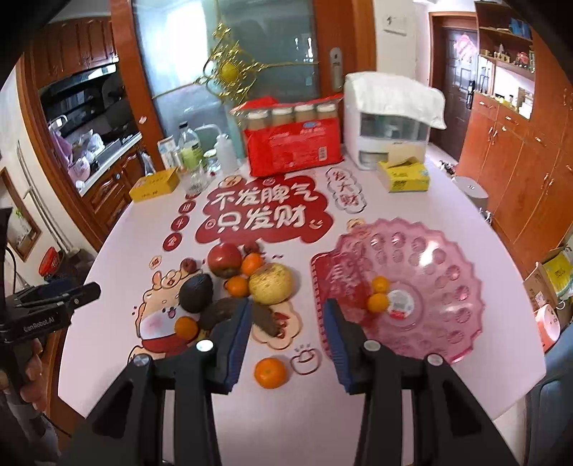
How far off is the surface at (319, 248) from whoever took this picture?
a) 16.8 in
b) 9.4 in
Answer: a
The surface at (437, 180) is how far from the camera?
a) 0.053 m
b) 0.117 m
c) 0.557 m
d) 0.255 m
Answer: c
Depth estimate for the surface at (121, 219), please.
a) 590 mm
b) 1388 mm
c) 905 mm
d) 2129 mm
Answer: a
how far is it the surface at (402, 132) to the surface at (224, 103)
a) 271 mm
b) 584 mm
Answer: b
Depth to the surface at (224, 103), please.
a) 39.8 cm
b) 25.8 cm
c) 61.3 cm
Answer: c
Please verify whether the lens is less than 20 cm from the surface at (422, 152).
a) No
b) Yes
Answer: a
